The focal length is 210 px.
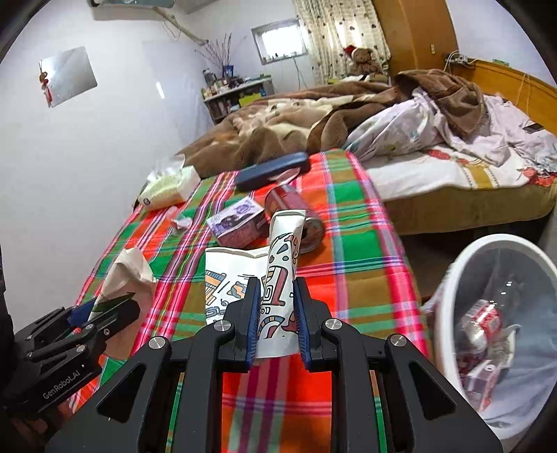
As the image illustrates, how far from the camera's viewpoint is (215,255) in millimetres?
144

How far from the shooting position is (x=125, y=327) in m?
0.116

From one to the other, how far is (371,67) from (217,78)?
1.796 metres

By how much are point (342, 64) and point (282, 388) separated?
2.695 m

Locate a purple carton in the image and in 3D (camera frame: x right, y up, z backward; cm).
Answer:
(236, 223), at (-4.5, 0.9, -26.1)

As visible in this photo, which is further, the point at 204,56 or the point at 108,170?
the point at 204,56

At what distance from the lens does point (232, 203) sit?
0.368 m

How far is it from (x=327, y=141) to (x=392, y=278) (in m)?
0.433

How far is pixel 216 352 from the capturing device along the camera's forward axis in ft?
0.207

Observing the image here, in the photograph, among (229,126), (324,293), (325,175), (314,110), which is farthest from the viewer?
(229,126)

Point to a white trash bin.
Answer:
(494, 321)

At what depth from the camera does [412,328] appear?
5.55 inches

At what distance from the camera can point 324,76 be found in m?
1.903

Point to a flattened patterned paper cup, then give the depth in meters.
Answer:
[278,271], 0.100 meters

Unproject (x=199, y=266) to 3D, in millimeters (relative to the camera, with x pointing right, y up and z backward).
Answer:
(-99, -47, -274)

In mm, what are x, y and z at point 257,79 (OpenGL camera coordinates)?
(-181, 1736, -2021)

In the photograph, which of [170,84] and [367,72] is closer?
[170,84]

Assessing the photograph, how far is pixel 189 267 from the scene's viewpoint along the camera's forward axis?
278 millimetres

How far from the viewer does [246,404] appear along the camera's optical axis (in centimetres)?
13.4

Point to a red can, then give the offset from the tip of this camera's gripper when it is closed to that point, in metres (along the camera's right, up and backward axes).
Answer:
(287, 200), offset (0.015, 0.072, -0.116)

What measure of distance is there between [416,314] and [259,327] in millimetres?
148
